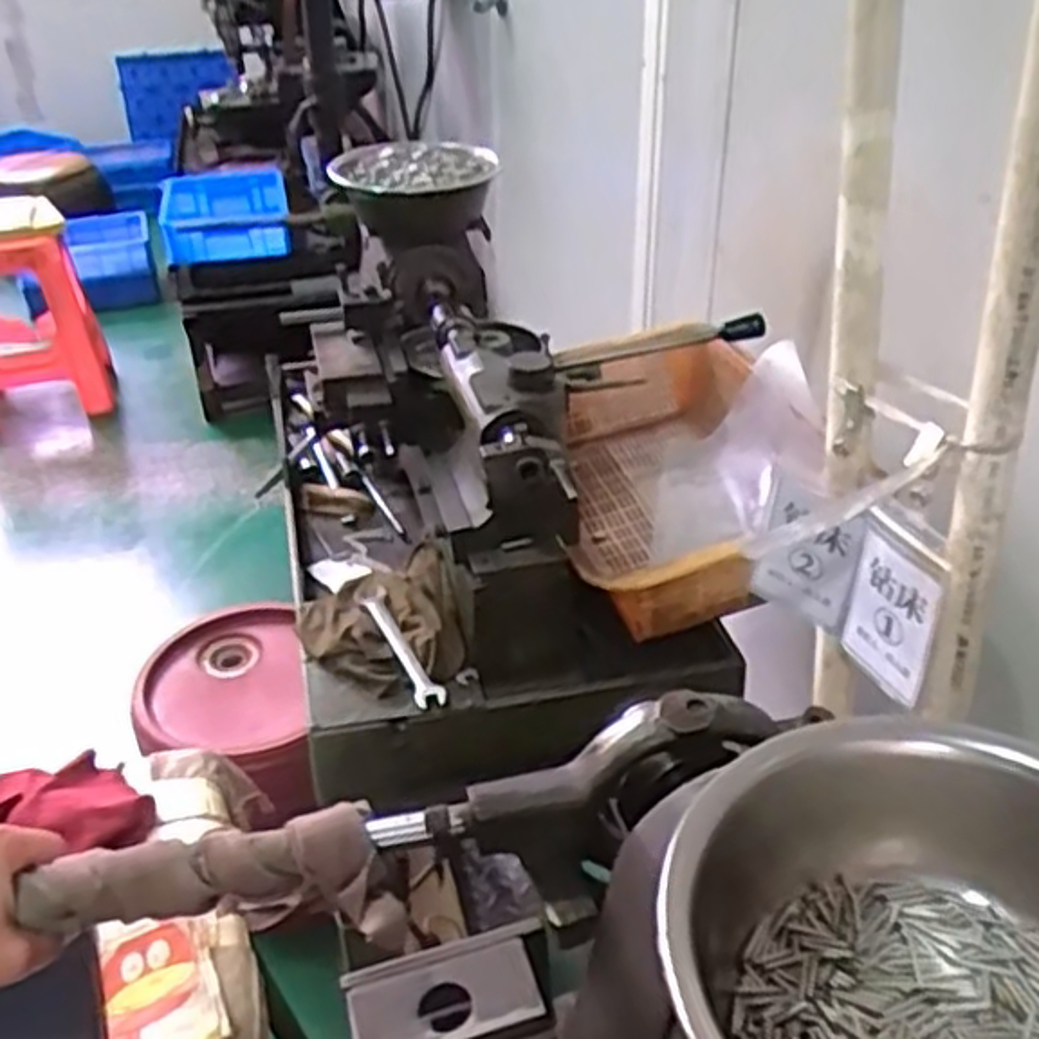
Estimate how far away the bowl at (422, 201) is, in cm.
107.0
